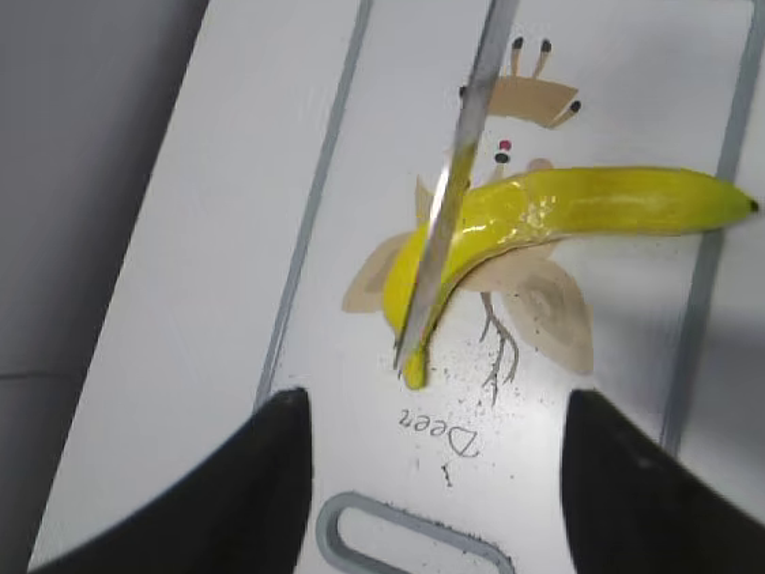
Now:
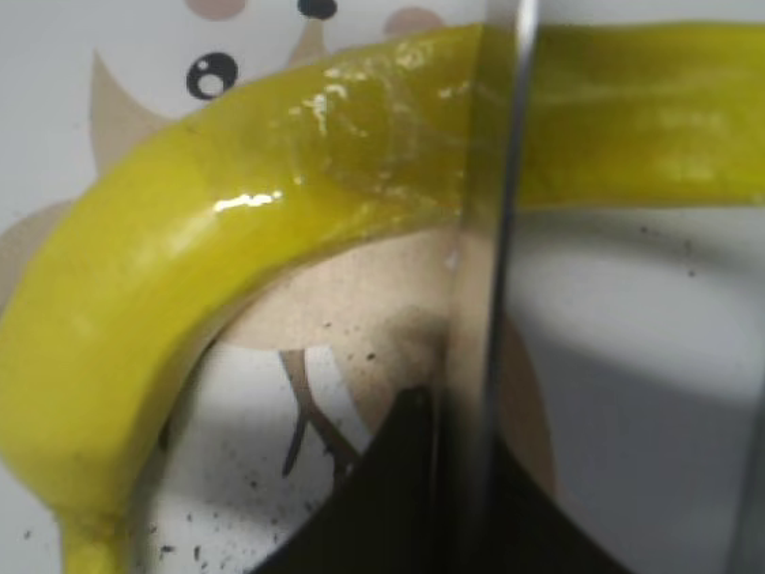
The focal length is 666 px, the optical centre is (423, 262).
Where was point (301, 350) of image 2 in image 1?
[489, 292]
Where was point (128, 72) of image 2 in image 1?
[430, 185]
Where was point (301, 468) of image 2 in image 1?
[487, 339]
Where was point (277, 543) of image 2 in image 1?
[475, 369]
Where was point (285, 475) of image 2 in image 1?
[481, 341]
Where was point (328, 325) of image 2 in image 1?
[499, 282]
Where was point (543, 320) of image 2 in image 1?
[588, 282]
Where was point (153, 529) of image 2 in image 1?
[428, 361]
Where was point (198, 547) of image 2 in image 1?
[446, 368]
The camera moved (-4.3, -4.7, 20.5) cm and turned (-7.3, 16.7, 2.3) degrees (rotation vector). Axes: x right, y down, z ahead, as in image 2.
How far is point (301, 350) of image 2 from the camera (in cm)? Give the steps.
Same point in image 1: (489, 292)
Lens distortion: small
Corrected for the turn = (489, 292) rotated by (7.3, -16.7, -2.3) degrees = (292, 207)
Parallax in y = 207 - 350 = -143 px
Pixels from centre = 207 - 262 = -55 px
Depth = (focal length × move down - pixels from centre × move ahead) / parallax = (666 × (-4.7) - (-55) × 20.5) / (-143) = (-3130.2 - (-1127.5)) / (-143) = -2002.7 / (-143) = 14.0 cm
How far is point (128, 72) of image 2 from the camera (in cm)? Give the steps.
Same point in image 1: (430, 185)
Lens distortion: small
Corrected for the turn = (430, 185) rotated by (7.3, -16.7, -2.3) degrees = (223, 95)
Parallax in x = 223 - 128 = 95 px
Pixels from centre = 223 - 423 = -200 px
Depth = (focal length × move right - pixels from centre × move ahead) / parallax = (666 × (-4.3) - (-200) × 20.5) / 95 = (-2863.8 - (-4100)) / 95 = 1236.2 / 95 = 13.0 cm
